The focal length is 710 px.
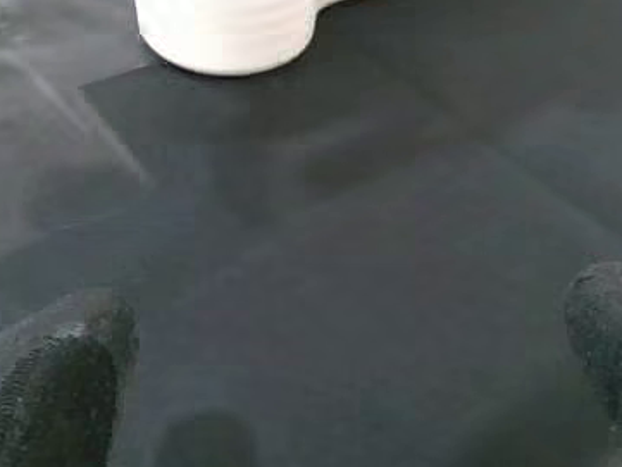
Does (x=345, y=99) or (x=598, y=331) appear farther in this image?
(x=345, y=99)

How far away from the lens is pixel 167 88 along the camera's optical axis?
0.253 m

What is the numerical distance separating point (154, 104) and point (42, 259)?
2.94 inches

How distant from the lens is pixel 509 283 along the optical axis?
0.697 ft

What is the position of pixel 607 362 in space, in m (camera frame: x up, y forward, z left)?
(-0.016, 0.087, -0.037)

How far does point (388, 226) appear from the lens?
0.223 metres

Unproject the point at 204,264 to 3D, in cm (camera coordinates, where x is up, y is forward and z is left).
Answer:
(-0.9, 20.4, 3.1)

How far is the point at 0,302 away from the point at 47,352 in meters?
0.123

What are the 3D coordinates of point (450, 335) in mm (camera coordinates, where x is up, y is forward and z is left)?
(-29, 198, -39)

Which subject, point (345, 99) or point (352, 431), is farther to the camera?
point (345, 99)

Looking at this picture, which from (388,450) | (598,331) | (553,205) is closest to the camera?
(598,331)

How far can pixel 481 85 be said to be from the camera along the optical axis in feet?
0.906

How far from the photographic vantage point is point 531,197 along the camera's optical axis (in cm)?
23.8

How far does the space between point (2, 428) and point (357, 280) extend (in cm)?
14.7

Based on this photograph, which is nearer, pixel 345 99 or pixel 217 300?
pixel 217 300

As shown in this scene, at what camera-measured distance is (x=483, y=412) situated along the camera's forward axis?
0.184 metres

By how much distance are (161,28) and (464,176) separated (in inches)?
4.75

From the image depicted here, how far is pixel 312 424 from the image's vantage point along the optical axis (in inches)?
6.91

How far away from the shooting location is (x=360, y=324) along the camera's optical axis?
0.197m

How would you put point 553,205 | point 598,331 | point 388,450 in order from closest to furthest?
point 598,331 → point 388,450 → point 553,205

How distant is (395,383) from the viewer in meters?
0.186

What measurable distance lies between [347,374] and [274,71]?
128mm

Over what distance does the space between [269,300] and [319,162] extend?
0.060 m
